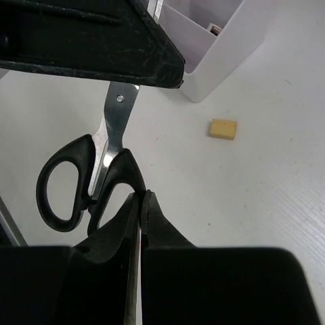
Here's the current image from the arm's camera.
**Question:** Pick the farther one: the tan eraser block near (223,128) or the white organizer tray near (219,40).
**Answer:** tan eraser block

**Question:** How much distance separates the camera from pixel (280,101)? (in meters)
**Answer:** 0.357

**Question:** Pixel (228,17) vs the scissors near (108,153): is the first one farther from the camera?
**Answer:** yep

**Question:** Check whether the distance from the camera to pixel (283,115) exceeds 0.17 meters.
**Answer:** yep

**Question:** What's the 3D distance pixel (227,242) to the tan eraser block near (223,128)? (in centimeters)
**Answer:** 14.4

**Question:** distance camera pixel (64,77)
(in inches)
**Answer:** 18.1

